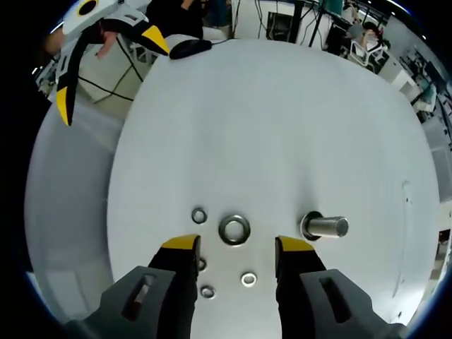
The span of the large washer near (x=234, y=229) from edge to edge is four centimetres.
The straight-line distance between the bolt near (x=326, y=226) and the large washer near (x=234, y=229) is ten centimetres.
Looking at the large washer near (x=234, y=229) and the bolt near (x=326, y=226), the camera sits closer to the bolt.
